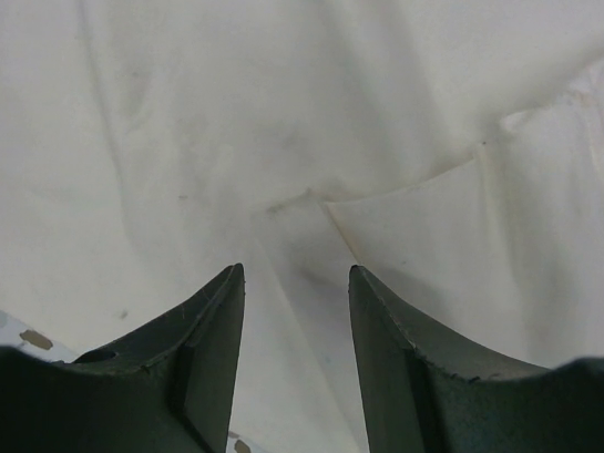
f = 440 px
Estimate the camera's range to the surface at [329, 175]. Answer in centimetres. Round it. 18cm.
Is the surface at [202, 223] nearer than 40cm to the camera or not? Yes.
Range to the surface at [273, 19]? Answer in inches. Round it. 7in.
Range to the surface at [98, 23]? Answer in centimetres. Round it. 18cm.
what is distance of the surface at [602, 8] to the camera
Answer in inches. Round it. 6in.
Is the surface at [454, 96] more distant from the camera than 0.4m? No.
